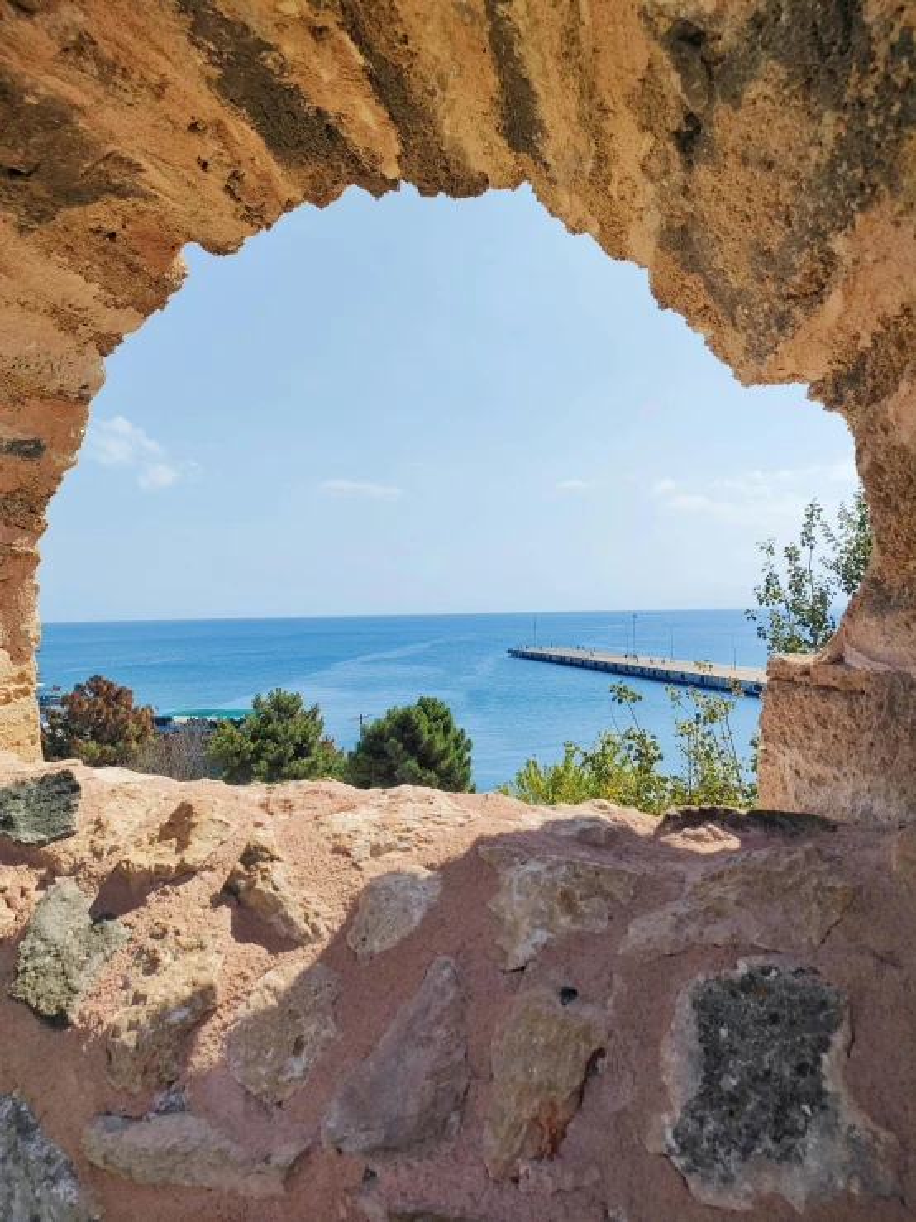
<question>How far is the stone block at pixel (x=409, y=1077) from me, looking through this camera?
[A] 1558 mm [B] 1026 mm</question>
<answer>[B] 1026 mm</answer>
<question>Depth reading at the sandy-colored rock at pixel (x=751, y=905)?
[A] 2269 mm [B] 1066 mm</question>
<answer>[B] 1066 mm</answer>
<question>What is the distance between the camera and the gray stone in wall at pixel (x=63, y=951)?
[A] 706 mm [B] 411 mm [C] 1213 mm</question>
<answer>[C] 1213 mm</answer>
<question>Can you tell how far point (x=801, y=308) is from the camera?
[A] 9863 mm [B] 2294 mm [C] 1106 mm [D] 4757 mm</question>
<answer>[C] 1106 mm</answer>
